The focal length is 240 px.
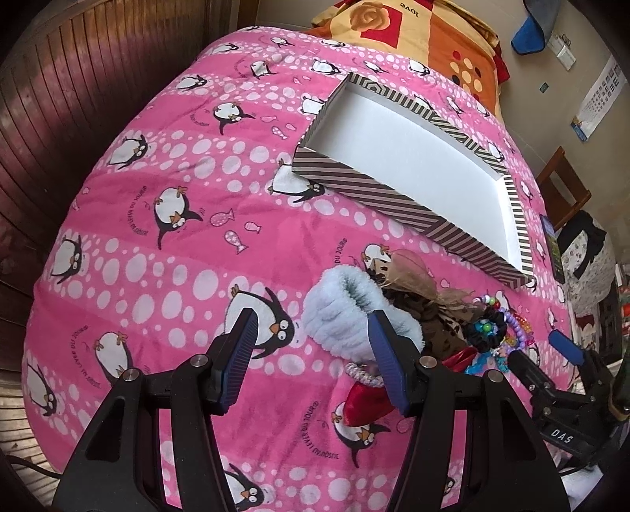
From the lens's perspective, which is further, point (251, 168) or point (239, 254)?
point (251, 168)

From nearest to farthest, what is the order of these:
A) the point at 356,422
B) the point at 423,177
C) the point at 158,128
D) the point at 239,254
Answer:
the point at 356,422 < the point at 239,254 < the point at 158,128 < the point at 423,177

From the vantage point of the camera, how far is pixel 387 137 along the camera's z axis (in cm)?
28.7

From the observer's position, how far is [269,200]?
20.6cm

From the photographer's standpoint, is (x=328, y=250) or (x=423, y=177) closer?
(x=328, y=250)

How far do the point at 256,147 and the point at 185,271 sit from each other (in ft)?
0.458

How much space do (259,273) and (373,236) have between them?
0.355 feet

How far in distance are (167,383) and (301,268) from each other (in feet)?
0.444

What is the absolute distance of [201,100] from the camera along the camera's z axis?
23.3 centimetres

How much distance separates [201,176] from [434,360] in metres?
0.221

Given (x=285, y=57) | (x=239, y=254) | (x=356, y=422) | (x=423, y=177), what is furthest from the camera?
(x=285, y=57)

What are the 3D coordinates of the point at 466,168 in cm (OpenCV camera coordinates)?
(25.3, -14.7, 31.9)

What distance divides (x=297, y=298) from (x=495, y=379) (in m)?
0.143

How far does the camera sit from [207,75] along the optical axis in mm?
255

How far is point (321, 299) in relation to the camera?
0.145 m

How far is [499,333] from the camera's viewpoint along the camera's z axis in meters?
0.161

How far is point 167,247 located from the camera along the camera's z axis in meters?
0.169

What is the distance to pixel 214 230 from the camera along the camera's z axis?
18.5cm

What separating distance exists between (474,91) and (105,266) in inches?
30.87

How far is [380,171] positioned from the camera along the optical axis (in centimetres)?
25.4

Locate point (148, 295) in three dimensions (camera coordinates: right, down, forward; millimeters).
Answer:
(-122, 28, 151)

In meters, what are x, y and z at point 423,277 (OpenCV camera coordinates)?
(0.088, 0.015, 0.176)

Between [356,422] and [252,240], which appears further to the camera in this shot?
[252,240]
